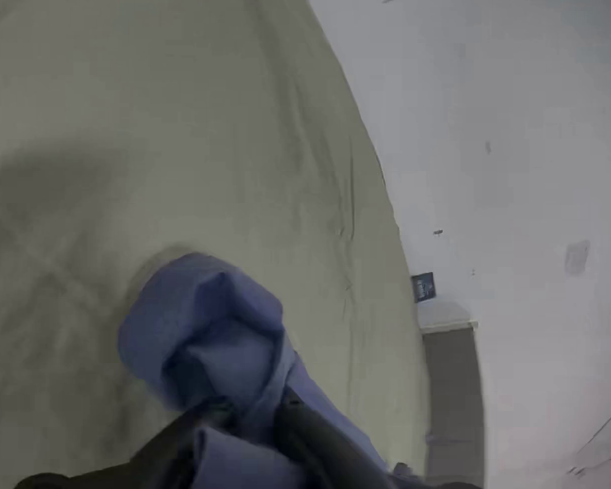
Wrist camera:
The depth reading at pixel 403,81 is 904 mm.
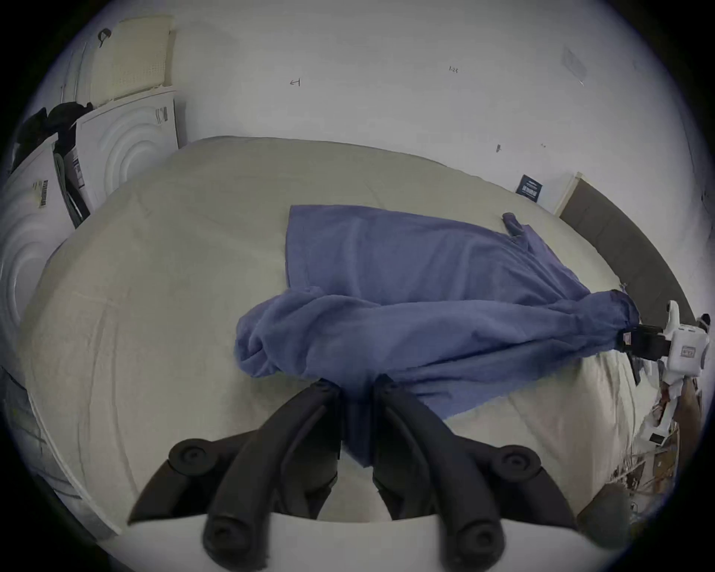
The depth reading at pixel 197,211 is 266 mm.
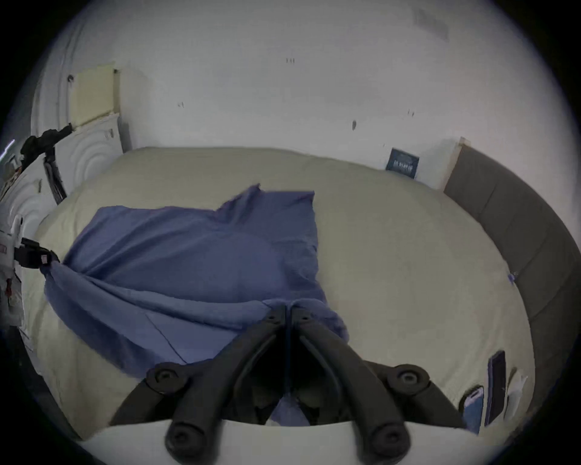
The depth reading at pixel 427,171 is 718 mm.
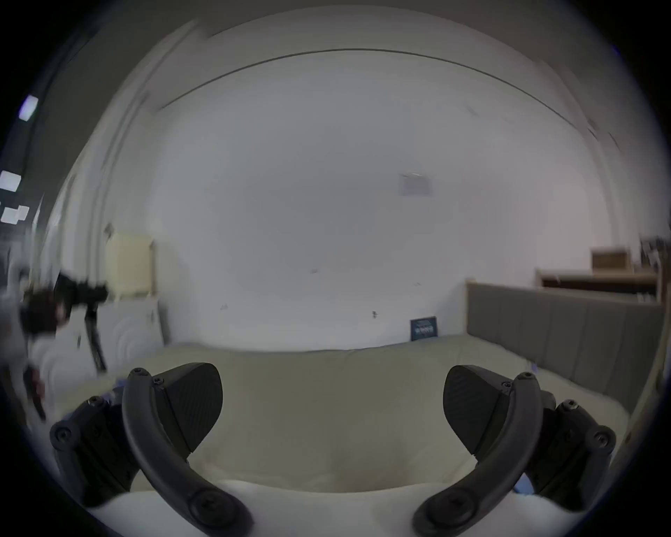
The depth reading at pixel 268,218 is 1168 mm.
